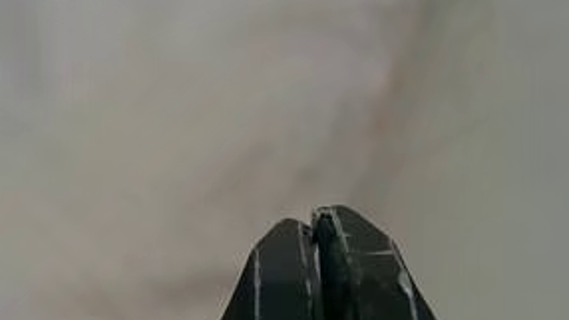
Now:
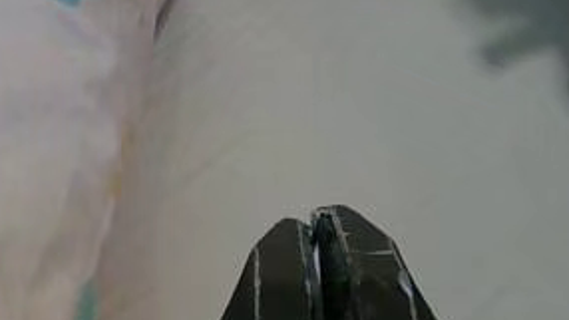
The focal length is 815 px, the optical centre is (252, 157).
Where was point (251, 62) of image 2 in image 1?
[529, 34]
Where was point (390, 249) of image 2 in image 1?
on the gripper
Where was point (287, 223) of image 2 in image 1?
on the gripper
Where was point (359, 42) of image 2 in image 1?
out of view
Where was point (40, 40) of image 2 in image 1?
out of view
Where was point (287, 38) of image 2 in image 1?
out of view
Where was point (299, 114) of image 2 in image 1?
out of view
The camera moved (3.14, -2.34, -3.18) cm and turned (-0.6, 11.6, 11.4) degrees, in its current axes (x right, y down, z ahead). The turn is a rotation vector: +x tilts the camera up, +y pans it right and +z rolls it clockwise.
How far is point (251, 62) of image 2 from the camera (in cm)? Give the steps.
In image 1: (529, 34)
Lens distortion: small
Without the rotation = (529, 34) rotated by (0.6, -11.6, -11.4) degrees = (327, -4)
Parallax in x = 327 - 251 = 76 px
Pixels from centre = 327 - 252 = 75 px
Depth = (focal length · move right - pixels from centre · move ahead) / parallax = (815 · 3.14 - 75 · (-3.18)) / 76 = (2559.1 - (-238.5)) / 76 = 2797.6 / 76 = 36.8 cm
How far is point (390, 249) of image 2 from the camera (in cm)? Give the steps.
In image 1: it moves with the camera, so can't triangulate
Depth ≈ 8.8 cm
